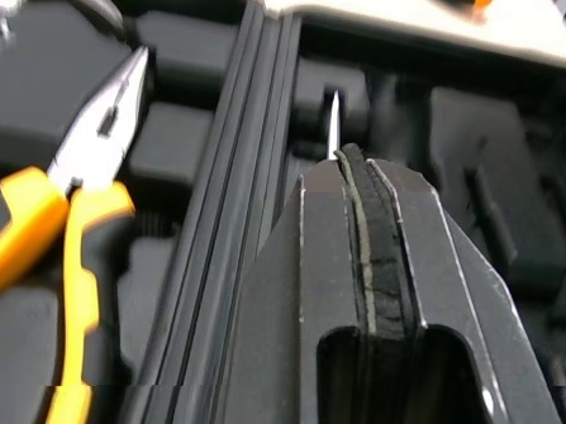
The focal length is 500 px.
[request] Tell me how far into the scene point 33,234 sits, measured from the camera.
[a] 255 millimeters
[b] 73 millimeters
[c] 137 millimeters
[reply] [c] 137 millimeters
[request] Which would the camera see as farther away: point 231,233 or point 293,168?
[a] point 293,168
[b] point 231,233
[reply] [a] point 293,168
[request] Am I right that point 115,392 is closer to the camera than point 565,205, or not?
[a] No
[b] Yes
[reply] [b] Yes
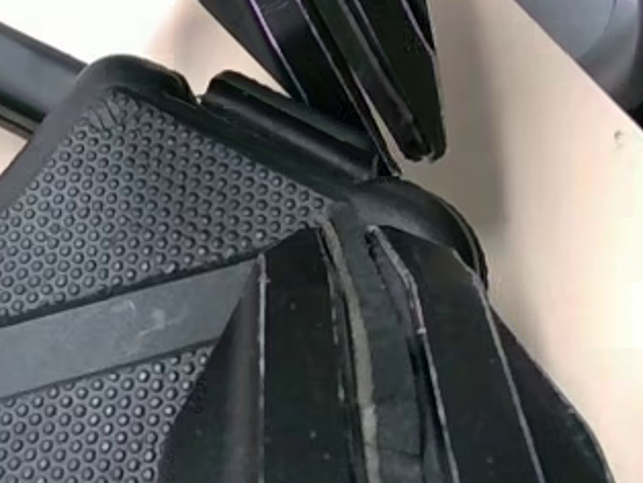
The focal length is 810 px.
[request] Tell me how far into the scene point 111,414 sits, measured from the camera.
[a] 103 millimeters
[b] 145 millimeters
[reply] [a] 103 millimeters
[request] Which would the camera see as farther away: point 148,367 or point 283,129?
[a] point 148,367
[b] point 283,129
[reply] [b] point 283,129
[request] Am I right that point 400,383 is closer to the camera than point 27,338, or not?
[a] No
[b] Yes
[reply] [b] Yes
